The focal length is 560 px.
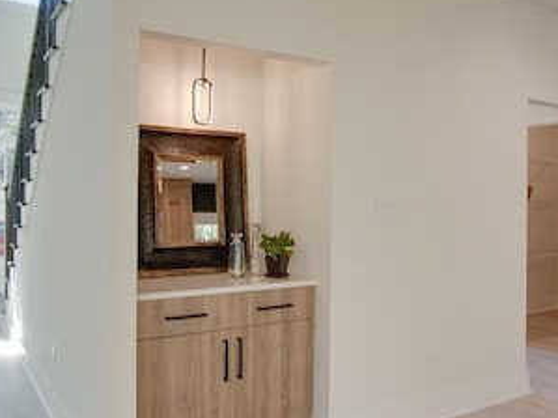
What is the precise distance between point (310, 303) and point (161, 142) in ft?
4.14

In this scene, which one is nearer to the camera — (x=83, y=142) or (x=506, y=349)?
(x=83, y=142)

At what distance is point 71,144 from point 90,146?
412mm

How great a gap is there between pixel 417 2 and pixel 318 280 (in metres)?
1.76

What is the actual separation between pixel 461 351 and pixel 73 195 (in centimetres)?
256

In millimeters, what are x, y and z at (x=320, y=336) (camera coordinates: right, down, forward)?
(225, 703, 3104)

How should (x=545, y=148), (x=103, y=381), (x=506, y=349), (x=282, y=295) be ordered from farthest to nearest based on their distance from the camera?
1. (x=545, y=148)
2. (x=506, y=349)
3. (x=282, y=295)
4. (x=103, y=381)

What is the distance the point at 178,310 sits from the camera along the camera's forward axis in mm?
2680

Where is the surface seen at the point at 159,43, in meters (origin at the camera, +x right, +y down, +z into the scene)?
(-0.69, -0.95, 3.25)

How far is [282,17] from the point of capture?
2.87 metres

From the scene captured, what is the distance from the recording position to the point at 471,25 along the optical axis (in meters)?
3.65

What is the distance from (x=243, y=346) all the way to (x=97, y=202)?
1.02 meters

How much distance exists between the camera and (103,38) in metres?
2.53

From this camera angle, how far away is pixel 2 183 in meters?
7.11

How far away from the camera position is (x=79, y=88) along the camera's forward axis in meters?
2.92

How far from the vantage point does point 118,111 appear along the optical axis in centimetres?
243

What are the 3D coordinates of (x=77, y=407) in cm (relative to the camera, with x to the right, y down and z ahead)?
(-104, 102, 290)

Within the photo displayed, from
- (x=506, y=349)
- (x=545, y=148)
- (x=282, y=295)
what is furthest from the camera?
(x=545, y=148)

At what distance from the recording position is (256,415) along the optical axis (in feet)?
9.62

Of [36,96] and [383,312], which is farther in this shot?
[36,96]

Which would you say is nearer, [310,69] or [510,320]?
[310,69]

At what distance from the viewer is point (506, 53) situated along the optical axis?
12.7ft

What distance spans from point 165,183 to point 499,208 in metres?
2.23
